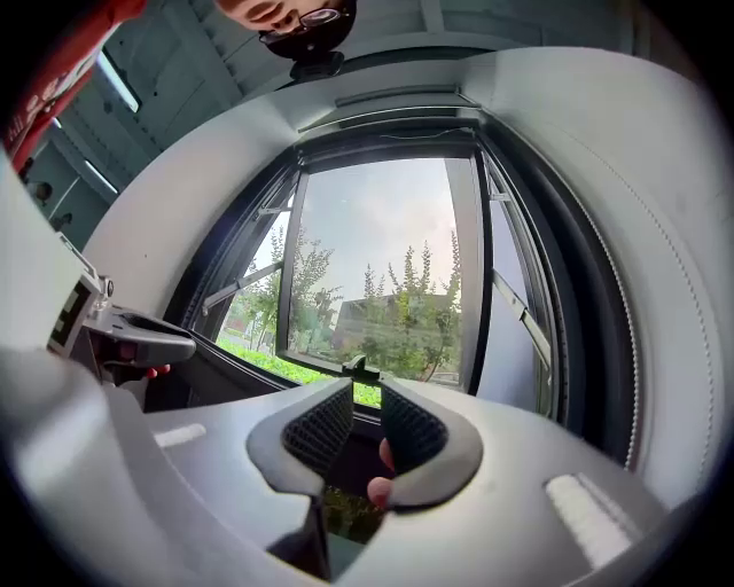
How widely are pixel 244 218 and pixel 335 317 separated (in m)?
0.42

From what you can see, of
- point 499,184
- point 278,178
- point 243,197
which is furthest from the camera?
point 278,178

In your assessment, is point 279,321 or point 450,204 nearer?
point 450,204

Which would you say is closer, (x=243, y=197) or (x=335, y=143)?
(x=243, y=197)

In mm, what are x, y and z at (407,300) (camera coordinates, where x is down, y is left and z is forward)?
(21, -129, 516)

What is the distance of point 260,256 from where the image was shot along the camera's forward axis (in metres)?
0.54

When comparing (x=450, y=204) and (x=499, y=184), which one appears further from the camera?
(x=450, y=204)

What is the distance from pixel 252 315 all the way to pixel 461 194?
80.2 centimetres

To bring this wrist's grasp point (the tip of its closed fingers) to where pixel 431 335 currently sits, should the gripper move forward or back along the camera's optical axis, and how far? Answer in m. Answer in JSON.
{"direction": "forward", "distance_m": 0.385}

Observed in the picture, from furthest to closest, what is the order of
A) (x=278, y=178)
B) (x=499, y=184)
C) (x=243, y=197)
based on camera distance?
(x=278, y=178), (x=243, y=197), (x=499, y=184)

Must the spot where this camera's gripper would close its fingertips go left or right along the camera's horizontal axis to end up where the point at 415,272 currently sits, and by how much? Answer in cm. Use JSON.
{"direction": "right", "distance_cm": 16.0}

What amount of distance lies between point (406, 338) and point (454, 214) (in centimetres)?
41.6

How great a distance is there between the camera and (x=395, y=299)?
20.71 inches

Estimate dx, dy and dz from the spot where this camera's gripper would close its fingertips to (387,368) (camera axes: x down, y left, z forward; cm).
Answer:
(18.3, -7.6, 41.6)

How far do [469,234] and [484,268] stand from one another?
0.13 metres

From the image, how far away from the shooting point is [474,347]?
0.41 m

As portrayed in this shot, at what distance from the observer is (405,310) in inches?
20.34

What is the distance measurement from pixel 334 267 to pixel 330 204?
0.807 ft

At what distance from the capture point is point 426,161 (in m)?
0.51

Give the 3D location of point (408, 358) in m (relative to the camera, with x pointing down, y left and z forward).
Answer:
(0.197, -0.134, 0.507)

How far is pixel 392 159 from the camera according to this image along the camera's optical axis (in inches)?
21.13

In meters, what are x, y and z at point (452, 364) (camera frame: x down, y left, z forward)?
(0.209, -0.261, 0.468)

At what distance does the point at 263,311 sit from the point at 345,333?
30.8cm

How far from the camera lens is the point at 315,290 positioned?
60.6 centimetres

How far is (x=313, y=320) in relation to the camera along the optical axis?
0.60 m

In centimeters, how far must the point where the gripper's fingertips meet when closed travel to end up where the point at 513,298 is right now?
34.9

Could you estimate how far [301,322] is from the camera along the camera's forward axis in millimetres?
621
